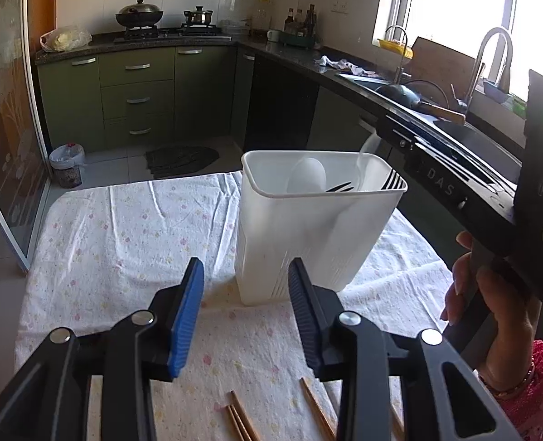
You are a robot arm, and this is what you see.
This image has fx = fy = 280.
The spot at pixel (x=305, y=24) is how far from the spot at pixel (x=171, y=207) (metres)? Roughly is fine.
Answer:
1.73 metres
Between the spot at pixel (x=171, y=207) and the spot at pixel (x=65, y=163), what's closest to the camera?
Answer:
the spot at pixel (x=171, y=207)
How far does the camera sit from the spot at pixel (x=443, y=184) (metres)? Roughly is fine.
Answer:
0.13 metres
